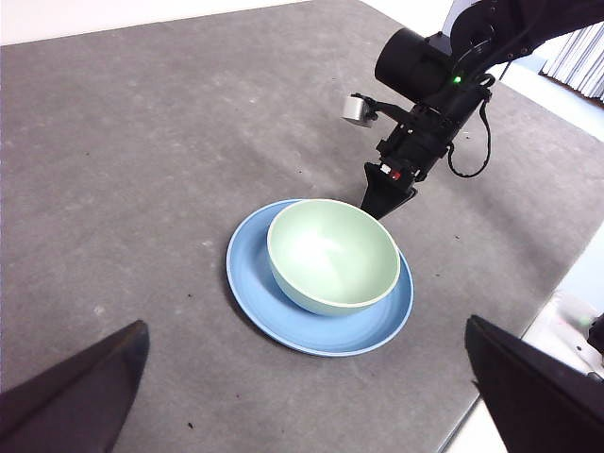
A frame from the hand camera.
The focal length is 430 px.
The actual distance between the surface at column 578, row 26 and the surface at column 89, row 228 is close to 49 cm.
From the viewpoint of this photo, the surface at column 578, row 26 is 36 cm away.
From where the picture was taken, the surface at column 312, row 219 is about 48 cm away.
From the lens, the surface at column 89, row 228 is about 45 cm away.
